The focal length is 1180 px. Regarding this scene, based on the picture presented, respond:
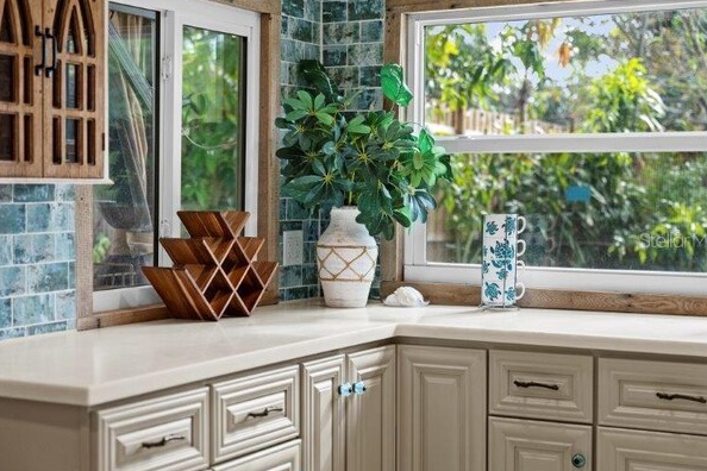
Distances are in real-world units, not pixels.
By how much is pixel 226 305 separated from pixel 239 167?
710 millimetres

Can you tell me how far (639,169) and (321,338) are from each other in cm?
143

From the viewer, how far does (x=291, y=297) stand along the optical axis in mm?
4366

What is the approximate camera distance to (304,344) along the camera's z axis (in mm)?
3207

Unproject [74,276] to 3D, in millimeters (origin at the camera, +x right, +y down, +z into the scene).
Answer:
(-793, 117, 3358)

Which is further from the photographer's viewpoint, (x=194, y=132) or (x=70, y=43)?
(x=194, y=132)

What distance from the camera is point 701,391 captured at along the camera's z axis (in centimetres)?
324

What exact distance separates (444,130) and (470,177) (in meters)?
0.20

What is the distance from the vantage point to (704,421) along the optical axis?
324 centimetres

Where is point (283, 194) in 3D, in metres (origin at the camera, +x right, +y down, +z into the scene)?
(-0.25, -0.15, 4.30)

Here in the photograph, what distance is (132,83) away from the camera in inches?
145

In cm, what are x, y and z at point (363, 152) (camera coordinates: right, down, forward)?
(3, -28, 406)

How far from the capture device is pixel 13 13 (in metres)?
2.81

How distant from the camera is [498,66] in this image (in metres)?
4.31

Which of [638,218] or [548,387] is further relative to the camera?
[638,218]

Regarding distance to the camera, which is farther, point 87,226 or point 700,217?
point 700,217

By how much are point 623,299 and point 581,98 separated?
0.73 m

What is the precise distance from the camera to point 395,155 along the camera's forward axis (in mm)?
4021

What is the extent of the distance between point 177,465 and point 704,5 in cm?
236

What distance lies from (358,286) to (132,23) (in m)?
1.17

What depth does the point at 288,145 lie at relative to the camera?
168 inches
